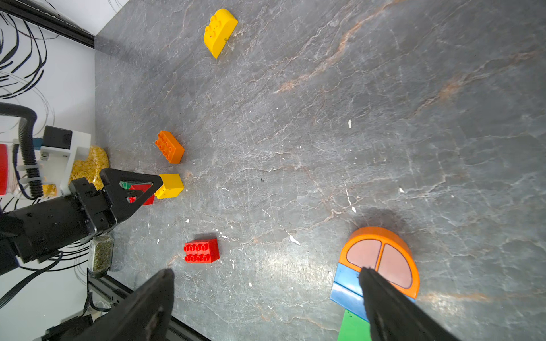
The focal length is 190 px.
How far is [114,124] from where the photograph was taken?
1.771 ft

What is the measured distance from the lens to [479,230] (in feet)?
0.529

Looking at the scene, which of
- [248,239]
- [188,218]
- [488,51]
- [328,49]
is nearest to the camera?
[488,51]

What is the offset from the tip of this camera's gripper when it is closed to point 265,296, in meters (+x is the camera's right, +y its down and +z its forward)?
(-0.003, 0.118, 0.178)

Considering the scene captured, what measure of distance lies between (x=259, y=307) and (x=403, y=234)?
0.214 metres

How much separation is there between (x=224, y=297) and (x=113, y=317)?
0.292m

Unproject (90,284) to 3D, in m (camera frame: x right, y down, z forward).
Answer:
(-0.574, 0.346, 0.617)

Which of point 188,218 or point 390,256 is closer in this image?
point 390,256

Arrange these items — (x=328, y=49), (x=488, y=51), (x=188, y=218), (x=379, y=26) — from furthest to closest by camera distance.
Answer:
1. (x=188, y=218)
2. (x=328, y=49)
3. (x=379, y=26)
4. (x=488, y=51)

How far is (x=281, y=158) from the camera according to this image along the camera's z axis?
10.24 inches

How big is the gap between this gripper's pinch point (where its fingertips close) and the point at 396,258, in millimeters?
133

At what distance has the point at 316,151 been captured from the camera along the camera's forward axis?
0.235 meters

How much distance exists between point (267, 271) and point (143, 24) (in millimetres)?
580

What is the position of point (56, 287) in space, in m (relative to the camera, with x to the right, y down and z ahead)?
(-0.642, 0.332, 0.578)

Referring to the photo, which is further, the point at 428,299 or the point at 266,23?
the point at 266,23

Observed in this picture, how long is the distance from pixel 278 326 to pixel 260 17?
16.11 inches

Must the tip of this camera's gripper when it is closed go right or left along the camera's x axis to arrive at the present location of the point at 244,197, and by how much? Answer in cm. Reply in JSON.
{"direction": "left", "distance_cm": 3.7}

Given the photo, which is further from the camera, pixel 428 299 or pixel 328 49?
pixel 328 49

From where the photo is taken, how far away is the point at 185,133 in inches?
14.61

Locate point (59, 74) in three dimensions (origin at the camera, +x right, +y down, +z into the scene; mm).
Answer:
(-653, -281, 599)

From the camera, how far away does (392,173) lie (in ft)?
0.636

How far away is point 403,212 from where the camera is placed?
0.620 feet

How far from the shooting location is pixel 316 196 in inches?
9.26

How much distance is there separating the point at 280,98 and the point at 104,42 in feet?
2.186

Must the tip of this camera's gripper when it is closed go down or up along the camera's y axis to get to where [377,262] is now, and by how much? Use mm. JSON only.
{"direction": "down", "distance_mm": 28}

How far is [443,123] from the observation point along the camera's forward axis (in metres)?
0.173

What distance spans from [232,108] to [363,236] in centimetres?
24.5
